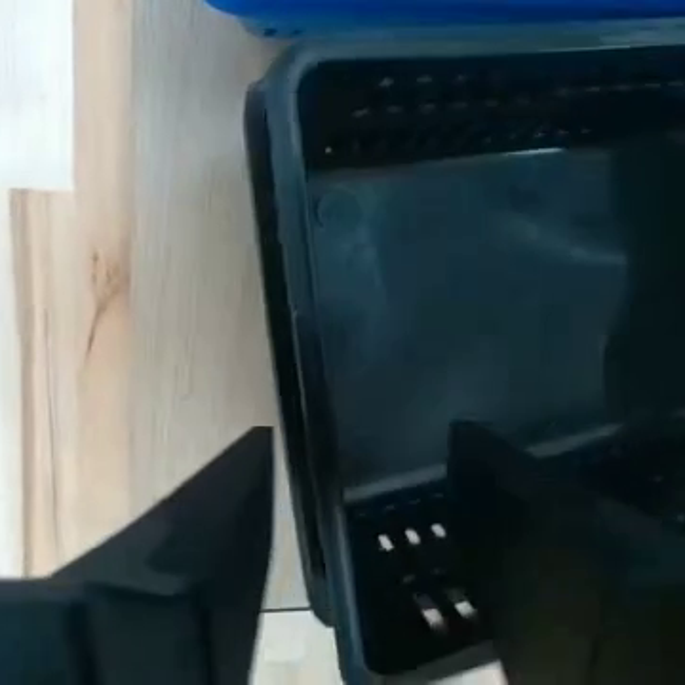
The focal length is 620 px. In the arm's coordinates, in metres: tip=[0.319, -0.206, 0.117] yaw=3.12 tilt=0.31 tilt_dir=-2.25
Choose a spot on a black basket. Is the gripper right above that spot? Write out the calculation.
Black basket: at (581, 208)
Going straight down, the gripper lands at: (283, 375)
Error right in the image ≈ 0.093 m
Error up in the image ≈ 0.051 m
Image right, in the arm's axes = (cos(yaw), sin(yaw)) = (cos(3.12), sin(3.12)) = (-1.000, 0.022)
Image up, in the arm's axes = (-sin(yaw), cos(yaw)) = (-0.022, -1.000)
Move = error right * image right + error up * image up = 0.093 * (-1.000, 0.022) + 0.051 * (-0.022, -1.000) = (-0.094, -0.049) m
Target = tip + move = (0.319, -0.206) + (-0.094, -0.049) = (0.225, -0.255) m
Length of the move = sqrt((-0.094)^2 + (-0.049)^2) = 0.106 m
Lined up (within 0.02 m)? 0.106 >= 0.02, so no
